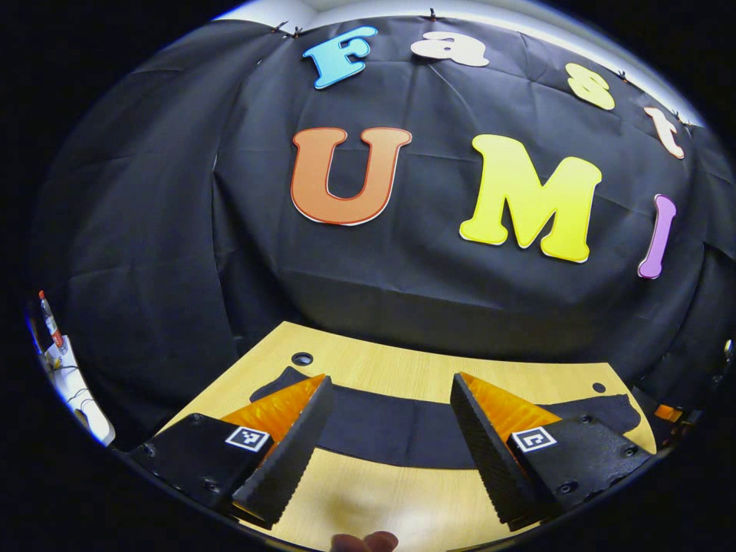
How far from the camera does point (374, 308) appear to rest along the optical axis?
24.56 inches

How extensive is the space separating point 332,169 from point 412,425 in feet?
2.189

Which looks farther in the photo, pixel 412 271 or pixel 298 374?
pixel 412 271

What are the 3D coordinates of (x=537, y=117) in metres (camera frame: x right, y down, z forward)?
(0.401, -0.462, 0.377)

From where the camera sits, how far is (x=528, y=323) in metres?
0.519

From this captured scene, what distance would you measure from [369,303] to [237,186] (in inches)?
21.80

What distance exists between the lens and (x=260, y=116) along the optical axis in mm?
552

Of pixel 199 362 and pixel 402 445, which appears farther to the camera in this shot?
pixel 199 362

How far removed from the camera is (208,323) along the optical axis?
2.264 feet

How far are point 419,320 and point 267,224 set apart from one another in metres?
0.511

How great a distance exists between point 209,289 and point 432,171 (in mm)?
760

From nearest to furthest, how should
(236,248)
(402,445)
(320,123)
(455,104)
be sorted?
(402,445)
(455,104)
(320,123)
(236,248)

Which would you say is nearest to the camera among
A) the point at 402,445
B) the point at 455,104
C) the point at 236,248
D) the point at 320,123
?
the point at 402,445

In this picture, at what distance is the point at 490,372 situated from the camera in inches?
20.58

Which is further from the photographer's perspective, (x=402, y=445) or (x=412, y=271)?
(x=412, y=271)

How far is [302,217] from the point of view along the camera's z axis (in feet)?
2.031

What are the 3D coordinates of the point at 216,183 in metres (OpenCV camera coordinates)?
(-0.490, -0.328, 0.619)

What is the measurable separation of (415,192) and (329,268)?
0.995ft

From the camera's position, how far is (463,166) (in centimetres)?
48.3

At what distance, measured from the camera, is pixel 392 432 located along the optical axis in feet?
1.102

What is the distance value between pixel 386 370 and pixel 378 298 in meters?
0.203

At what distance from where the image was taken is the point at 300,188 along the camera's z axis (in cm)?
60.4

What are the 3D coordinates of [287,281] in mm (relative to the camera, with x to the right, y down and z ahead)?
(-228, 18, 670)
